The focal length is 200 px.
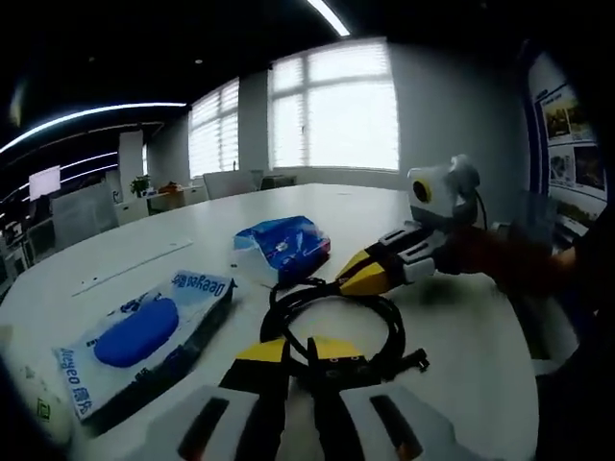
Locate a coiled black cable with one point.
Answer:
(332, 322)

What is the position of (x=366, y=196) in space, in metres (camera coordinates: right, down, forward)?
(0.324, -0.245, 0.994)

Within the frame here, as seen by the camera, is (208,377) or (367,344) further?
(367,344)

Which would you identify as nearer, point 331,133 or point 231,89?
point 331,133

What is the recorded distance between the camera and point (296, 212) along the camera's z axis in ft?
2.080

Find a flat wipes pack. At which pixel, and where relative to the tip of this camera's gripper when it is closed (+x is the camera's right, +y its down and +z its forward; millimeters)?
(144, 336), offset (-135, 30, -2)

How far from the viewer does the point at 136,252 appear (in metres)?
0.347

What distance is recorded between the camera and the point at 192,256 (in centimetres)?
32.8

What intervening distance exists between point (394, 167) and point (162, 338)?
7.449ft

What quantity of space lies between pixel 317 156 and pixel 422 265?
2441 mm

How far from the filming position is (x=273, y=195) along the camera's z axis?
1.046 meters

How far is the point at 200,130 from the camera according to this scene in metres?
3.416

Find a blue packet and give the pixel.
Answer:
(284,245)

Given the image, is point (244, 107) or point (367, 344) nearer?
point (367, 344)

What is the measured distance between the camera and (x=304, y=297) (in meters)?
0.208

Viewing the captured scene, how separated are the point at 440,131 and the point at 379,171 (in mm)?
845

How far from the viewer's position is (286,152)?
2557 millimetres

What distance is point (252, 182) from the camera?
177.9cm

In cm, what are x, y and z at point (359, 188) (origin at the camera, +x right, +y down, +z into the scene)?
(40.3, -39.6, 138.6)

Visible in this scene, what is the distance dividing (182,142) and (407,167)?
472.2 cm
